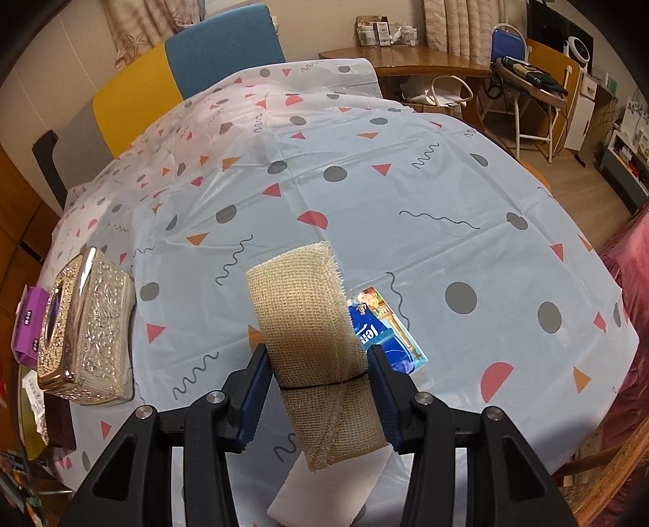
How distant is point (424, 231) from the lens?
23.6 cm

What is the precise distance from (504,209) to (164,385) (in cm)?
43.2

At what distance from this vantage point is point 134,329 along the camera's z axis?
248mm

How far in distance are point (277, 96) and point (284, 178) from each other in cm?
26.8

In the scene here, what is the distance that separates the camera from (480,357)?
6.57 inches

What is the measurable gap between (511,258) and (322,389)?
0.232 metres

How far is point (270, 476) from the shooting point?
0.152 m

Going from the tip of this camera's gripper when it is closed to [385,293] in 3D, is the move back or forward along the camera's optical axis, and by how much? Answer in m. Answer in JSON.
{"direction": "forward", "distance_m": 0.084}

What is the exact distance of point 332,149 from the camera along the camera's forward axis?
1.095 feet

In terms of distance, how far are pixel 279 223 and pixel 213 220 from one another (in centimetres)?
10.4

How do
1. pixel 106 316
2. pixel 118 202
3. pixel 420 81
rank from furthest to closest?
pixel 420 81, pixel 118 202, pixel 106 316

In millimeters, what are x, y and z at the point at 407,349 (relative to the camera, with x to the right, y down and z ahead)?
(62, 46, 162)

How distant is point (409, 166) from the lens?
0.943 feet

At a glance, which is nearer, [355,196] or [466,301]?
[466,301]

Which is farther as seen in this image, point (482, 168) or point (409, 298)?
point (482, 168)

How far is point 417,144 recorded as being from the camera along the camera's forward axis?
0.306 m

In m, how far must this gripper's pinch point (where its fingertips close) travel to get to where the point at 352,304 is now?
0.066

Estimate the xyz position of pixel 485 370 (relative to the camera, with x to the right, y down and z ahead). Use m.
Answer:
(0.135, 0.071, 0.160)

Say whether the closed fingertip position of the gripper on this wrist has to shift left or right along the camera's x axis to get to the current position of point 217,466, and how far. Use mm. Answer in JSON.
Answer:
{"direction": "left", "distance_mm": 25}

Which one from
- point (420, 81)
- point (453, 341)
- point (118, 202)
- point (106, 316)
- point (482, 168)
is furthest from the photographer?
point (420, 81)

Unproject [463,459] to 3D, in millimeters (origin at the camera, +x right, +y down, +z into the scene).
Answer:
(111, 135, 131)

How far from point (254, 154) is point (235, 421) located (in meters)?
0.378

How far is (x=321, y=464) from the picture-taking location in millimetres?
93

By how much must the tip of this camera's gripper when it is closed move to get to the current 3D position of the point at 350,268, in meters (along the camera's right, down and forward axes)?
(0.029, -0.051, 0.104)

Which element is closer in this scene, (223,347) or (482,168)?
(223,347)

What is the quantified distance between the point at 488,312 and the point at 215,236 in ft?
1.031

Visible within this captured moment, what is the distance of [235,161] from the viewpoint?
0.339 meters
